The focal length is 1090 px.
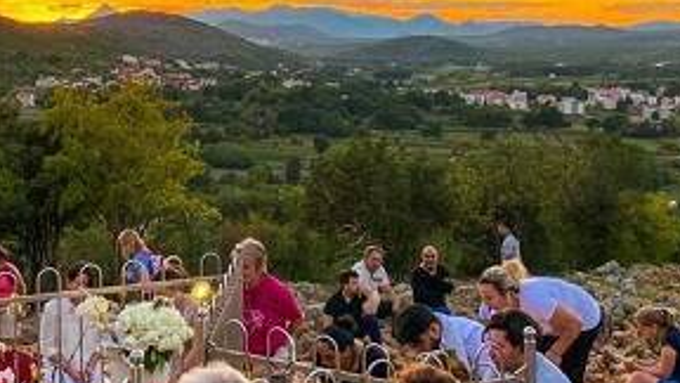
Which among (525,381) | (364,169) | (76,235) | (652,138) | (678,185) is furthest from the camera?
(652,138)

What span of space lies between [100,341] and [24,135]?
22313 mm

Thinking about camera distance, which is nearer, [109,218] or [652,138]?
[109,218]

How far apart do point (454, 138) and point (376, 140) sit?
66.0ft

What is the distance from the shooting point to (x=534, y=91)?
243 ft

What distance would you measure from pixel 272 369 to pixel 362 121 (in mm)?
52071

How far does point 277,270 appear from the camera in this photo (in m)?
29.6

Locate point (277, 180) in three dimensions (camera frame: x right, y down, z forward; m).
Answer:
(-2.55, -0.44, 43.90)

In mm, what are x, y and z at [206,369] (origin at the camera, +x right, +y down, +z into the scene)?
(-426, 564, 3479)

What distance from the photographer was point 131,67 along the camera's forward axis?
49201 millimetres

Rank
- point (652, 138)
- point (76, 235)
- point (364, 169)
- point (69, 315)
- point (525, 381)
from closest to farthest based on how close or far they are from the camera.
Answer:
point (525, 381) → point (69, 315) → point (76, 235) → point (364, 169) → point (652, 138)

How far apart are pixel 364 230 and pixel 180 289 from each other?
25589mm

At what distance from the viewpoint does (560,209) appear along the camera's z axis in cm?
3640

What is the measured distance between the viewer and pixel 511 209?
3583cm

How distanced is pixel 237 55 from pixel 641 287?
189 feet

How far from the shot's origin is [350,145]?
3590 cm

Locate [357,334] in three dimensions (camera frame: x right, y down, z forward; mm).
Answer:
(135, 1143, 8861)

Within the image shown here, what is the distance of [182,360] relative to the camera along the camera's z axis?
7.81 m

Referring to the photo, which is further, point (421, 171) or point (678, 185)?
point (678, 185)

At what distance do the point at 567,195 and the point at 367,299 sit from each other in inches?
1112

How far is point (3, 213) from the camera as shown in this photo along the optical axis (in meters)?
26.5

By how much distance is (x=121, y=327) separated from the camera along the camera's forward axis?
20.6ft
